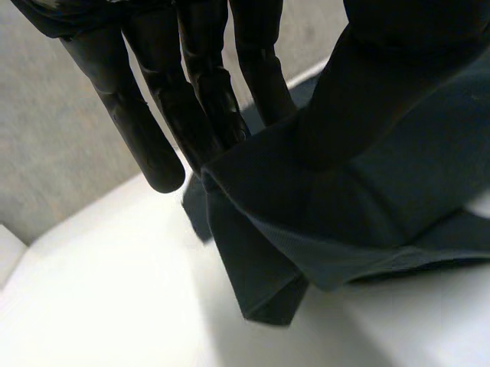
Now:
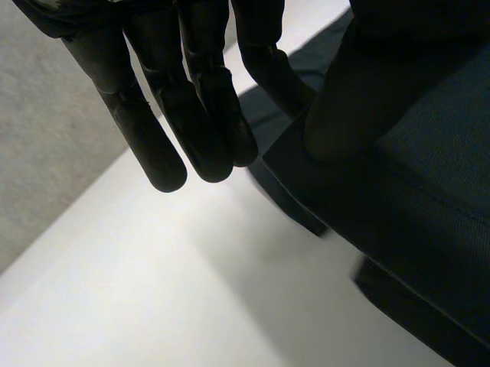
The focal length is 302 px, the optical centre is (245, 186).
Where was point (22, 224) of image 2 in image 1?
[80, 189]
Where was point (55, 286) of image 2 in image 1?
[93, 246]
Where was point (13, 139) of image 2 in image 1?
[94, 115]
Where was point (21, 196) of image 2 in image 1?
[87, 165]
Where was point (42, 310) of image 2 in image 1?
[77, 263]
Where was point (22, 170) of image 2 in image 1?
[94, 143]
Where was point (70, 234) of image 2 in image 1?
[117, 207]
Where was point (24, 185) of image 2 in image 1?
[92, 156]
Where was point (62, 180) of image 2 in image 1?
[122, 160]
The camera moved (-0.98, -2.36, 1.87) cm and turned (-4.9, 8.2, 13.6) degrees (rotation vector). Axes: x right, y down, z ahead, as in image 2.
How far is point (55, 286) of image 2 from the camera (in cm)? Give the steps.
Match in image 1: (93, 246)
Lens distortion: small
Without the rotation = (93, 246) rotated by (4.9, -8.2, -13.6) degrees = (56, 265)
Shift in y = 265 − 286 = -21 px
Pixels from centre = 265 − 186 = 79 px
Depth = (focal length × move down − pixels from centre × move ahead) ÷ shift = (302 × (-2.36) − 79 × 1.87) ÷ (-21) = (-712.72 − 147.73) ÷ (-21) = -860.45 ÷ (-21) = 41.0 cm
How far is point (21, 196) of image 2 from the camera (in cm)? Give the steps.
Match in image 1: (87, 165)
Lens distortion: small
Without the rotation = (87, 165) rotated by (4.9, -8.2, -13.6) degrees = (23, 183)
Shift in y = 183 − 196 = -13 px
Pixels from centre = 183 − 186 = -3 px
Depth = (focal length × move down − pixels from centre × move ahead) ÷ shift = (302 × (-2.36) − (-3) × 1.87) ÷ (-13) = (-712.72 − (-5.61)) ÷ (-13) = -707.11 ÷ (-13) = 54.4 cm
